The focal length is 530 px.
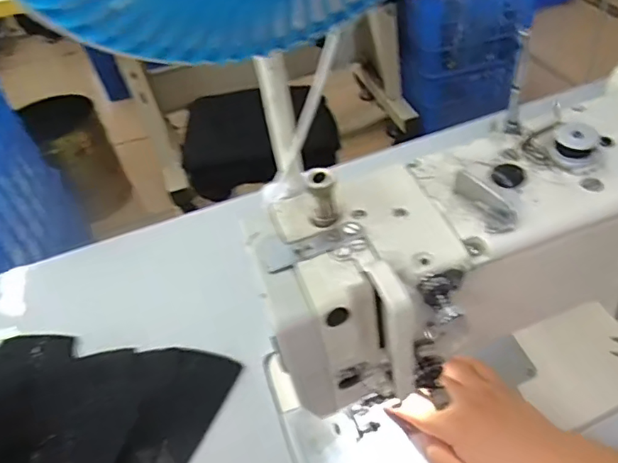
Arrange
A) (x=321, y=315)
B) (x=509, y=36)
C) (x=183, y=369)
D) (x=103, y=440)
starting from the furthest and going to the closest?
1. (x=509, y=36)
2. (x=183, y=369)
3. (x=103, y=440)
4. (x=321, y=315)

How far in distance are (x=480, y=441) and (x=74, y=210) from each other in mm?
1434

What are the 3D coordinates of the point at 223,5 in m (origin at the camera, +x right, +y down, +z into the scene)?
(-0.029, -0.079, 0.185)

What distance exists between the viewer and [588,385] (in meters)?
0.447

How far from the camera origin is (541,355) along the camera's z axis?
18.23 inches

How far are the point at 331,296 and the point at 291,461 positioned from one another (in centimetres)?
23.2

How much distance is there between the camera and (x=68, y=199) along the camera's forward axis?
157.0 cm

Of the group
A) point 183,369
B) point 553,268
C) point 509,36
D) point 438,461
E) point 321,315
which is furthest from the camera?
point 509,36

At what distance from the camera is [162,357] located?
1.704 feet

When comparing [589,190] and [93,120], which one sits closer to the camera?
[589,190]

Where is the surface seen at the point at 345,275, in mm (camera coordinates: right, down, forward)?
(20, 22, 273)

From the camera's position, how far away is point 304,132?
1.013ft

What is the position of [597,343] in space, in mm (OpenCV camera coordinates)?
(263, 103, 457)

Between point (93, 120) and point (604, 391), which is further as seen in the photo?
point (93, 120)

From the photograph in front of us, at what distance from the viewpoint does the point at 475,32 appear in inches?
61.82

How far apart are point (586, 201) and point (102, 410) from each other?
41.6cm

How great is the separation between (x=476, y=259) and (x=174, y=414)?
1.082ft

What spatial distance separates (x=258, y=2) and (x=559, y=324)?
40.7 cm

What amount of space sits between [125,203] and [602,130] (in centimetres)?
176.4

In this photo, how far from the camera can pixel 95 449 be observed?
0.452 metres

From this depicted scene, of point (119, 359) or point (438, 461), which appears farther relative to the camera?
point (119, 359)

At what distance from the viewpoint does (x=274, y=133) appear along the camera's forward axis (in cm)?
30.4

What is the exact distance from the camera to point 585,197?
29.0 centimetres
